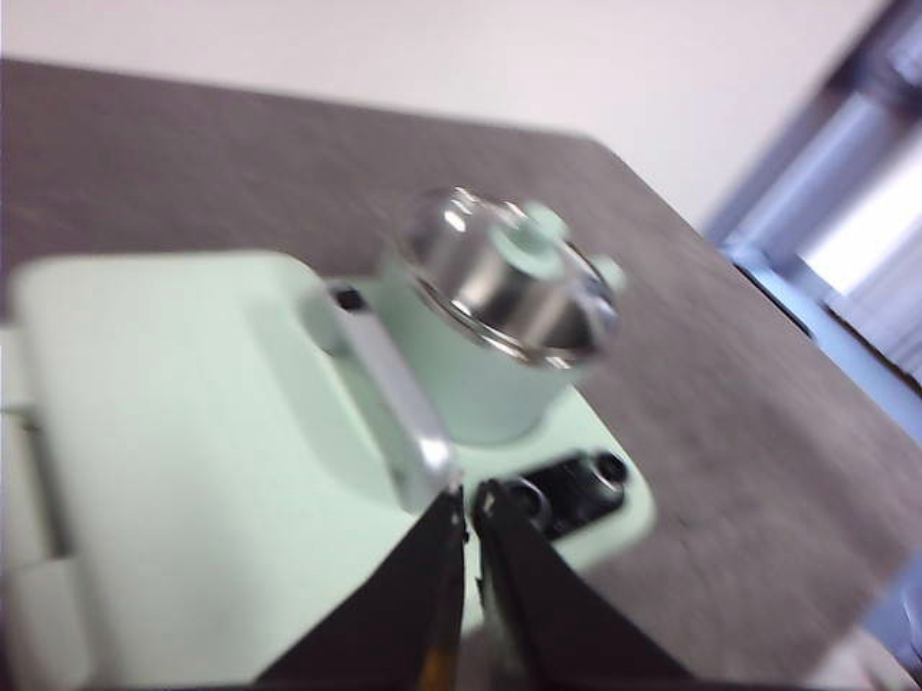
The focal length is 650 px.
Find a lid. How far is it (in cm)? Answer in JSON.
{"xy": [494, 265], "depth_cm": 42.2}
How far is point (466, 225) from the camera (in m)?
0.443
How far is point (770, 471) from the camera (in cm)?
65.5
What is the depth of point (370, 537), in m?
0.304
